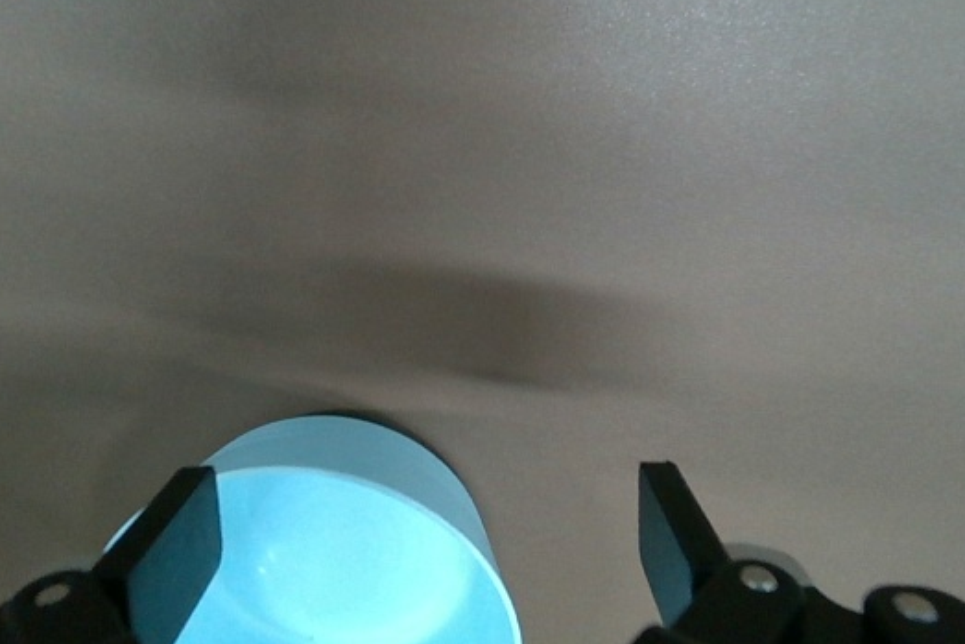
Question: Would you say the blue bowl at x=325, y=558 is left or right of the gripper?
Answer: Left.

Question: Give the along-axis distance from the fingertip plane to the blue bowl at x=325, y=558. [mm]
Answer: 66mm.

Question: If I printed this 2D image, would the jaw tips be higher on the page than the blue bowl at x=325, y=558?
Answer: Yes.

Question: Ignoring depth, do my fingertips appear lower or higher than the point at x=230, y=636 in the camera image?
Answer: Higher.

